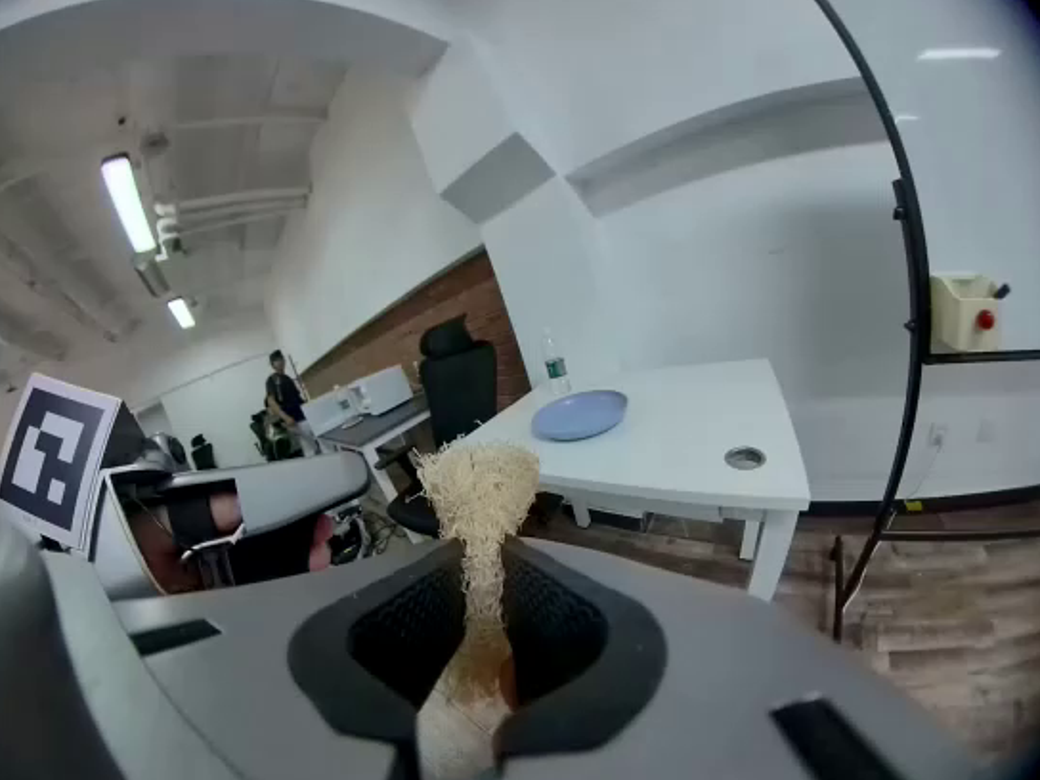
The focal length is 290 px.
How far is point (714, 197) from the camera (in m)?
0.67
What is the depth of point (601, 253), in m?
0.93
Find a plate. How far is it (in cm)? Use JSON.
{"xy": [585, 413], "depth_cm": 72.2}
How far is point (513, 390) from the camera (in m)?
1.61
